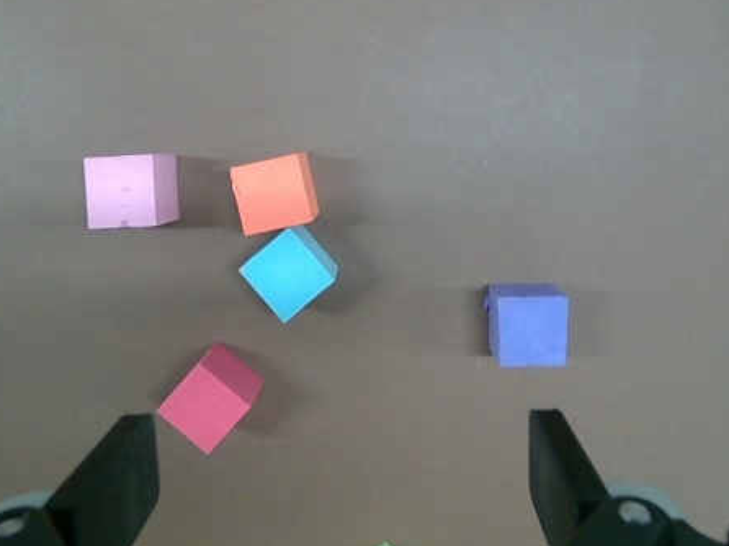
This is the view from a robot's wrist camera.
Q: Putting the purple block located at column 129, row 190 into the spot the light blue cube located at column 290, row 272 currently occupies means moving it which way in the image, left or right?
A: right
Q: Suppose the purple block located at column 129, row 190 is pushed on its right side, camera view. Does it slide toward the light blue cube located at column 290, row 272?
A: no
